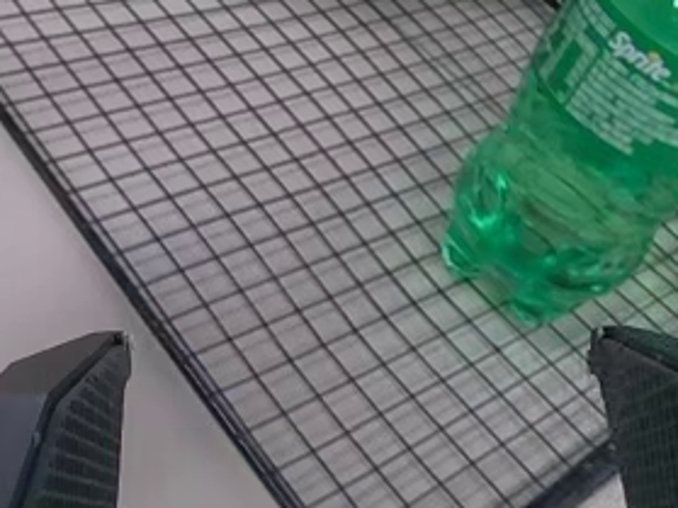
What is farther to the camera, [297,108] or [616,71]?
[297,108]

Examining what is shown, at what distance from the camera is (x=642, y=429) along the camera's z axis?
0.312 feet

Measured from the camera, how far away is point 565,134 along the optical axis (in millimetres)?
265

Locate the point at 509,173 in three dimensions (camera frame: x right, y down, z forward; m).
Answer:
(0.049, -0.023, 0.283)

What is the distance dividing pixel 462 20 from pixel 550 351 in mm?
176

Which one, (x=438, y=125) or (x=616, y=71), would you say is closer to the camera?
(x=616, y=71)

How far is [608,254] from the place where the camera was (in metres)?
0.30

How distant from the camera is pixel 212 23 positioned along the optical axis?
1.198ft

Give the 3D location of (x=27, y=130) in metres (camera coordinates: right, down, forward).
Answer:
(-0.097, -0.039, 0.294)

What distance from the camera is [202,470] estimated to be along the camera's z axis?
24.0cm

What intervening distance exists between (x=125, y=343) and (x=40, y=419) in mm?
26

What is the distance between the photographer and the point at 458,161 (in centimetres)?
36.4

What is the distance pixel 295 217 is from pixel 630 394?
0.722 feet

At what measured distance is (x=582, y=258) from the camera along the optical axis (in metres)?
0.30

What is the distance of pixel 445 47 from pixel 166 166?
0.15 metres

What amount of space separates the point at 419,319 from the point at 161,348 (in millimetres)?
85

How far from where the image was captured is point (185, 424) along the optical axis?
9.73 inches

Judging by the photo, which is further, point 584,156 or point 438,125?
point 438,125

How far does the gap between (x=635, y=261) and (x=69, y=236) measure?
17.5 cm

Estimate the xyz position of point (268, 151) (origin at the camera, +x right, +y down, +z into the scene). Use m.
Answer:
(-0.024, -0.035, 0.329)

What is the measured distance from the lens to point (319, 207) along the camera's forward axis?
319 mm
